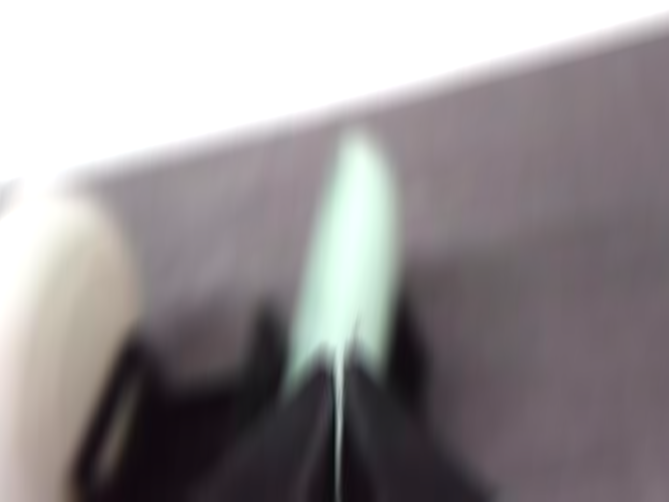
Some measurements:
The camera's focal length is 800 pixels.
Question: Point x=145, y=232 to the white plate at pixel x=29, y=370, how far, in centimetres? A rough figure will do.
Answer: About 36 cm apart.

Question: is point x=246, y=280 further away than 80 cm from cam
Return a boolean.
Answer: false

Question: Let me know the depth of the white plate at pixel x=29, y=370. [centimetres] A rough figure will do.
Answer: That's 37 cm.

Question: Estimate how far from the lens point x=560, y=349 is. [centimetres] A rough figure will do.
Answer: Point x=560, y=349 sits about 46 cm away.

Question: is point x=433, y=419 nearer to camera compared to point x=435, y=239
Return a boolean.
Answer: true

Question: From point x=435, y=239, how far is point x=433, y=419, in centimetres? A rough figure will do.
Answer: Straight line: 16 cm.

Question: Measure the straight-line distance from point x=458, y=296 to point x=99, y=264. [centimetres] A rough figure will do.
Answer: The distance is about 22 cm.

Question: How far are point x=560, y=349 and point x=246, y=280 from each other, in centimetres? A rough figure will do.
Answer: Estimated: 25 cm.

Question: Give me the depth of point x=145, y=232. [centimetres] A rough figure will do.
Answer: Approximately 72 cm.

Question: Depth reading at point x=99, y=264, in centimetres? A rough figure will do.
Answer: Roughly 45 cm from the viewpoint.

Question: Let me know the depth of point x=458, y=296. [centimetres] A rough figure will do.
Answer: Looks like 52 cm.

